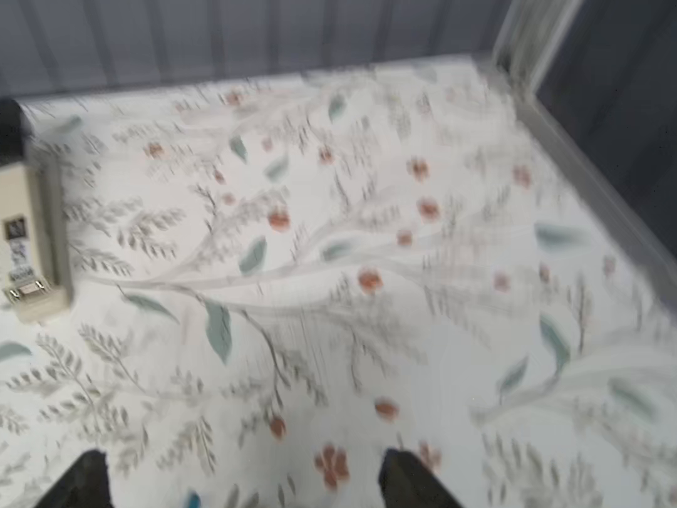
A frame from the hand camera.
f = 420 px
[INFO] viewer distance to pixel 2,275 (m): 0.209
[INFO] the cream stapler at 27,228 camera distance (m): 0.222
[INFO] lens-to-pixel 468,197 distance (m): 0.346
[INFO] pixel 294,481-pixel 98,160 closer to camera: pixel 294,481
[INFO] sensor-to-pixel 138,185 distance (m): 0.308
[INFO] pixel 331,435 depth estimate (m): 0.230
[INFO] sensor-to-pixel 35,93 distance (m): 0.358
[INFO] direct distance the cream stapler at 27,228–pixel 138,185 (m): 0.098
